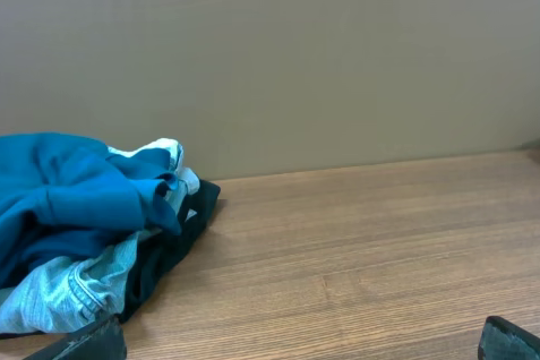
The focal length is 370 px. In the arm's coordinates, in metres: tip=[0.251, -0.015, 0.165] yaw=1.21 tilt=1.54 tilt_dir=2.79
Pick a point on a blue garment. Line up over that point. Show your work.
Blue garment: at (53, 197)
Going straight down, the gripper lands: below the picture
Error right in the picture ≈ -0.208 m
Error up in the picture ≈ 0.196 m
Picture right, in the arm's axes = (cos(yaw), sin(yaw)) = (cos(1.21), sin(1.21)) = (0.353, 0.936)
Picture up, in the arm's axes = (-sin(yaw), cos(yaw)) = (-0.936, 0.353)
Move = error right · picture right + error up · picture up = -0.208 · (0.353, 0.936) + 0.196 · (-0.936, 0.353) = (-0.257, -0.126) m
New position = tip + move = (0.251, -0.015) + (-0.257, -0.126) = (-0.006, -0.141) m
Length of the move = √((-0.257)² + (-0.126)²) = 0.286 m
Already lined up (within 0.02 m)? 0.286 ≥ 0.02, so no
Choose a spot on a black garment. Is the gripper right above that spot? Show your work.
Black garment: at (162, 250)
Going straight down, the gripper lands: below the picture
Error right in the picture ≈ -0.158 m
Error up in the picture ≈ 0.257 m
Picture right, in the arm's axes = (cos(yaw), sin(yaw)) = (cos(1.21), sin(1.21)) = (0.353, 0.936)
Picture up, in the arm's axes = (-sin(yaw), cos(yaw)) = (-0.936, 0.353)
Move = error right · picture right + error up · picture up = -0.158 · (0.353, 0.936) + 0.257 · (-0.936, 0.353) = (-0.296, -0.057) m
New position = tip + move = (0.251, -0.015) + (-0.296, -0.057) = (-0.045, -0.072) m
Length of the move = √((-0.296)² + (-0.057)²) = 0.301 m
Lined up (within 0.02 m)? 0.301 ≥ 0.02, so no
